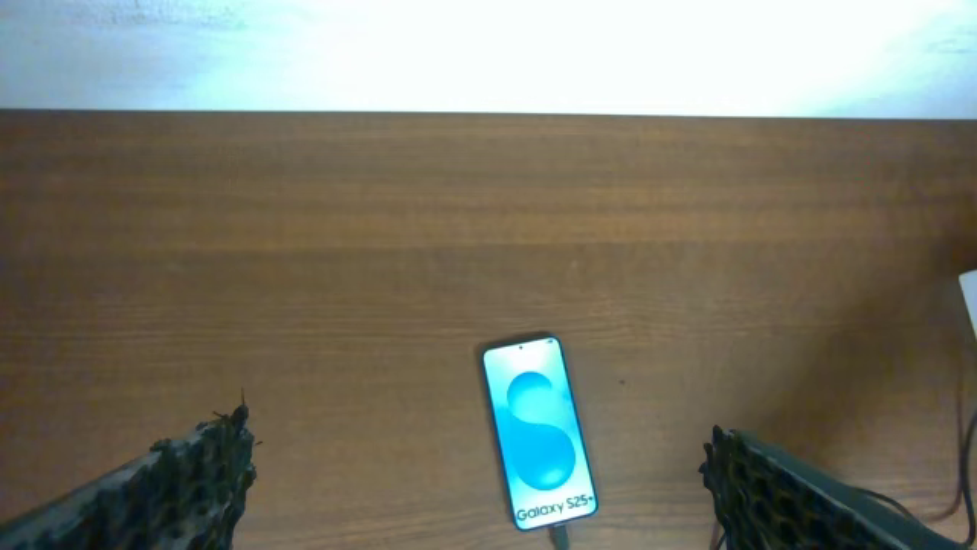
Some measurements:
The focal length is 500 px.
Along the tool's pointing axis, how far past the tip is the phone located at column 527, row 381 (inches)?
roughly 11.6 inches
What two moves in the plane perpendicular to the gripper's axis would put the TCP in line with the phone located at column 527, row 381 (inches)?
right by 1.4 inches and down by 8.5 inches
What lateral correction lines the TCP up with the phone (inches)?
right by 1.4 inches
